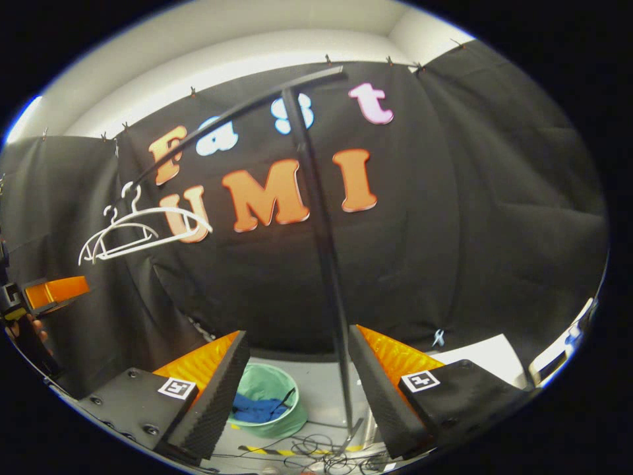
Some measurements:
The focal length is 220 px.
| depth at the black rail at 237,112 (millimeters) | 188 |
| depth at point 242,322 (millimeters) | 1186 |
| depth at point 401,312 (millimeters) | 1156 |
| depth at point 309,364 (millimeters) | 1234 |
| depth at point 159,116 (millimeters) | 855 |
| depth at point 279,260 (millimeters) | 1088 |
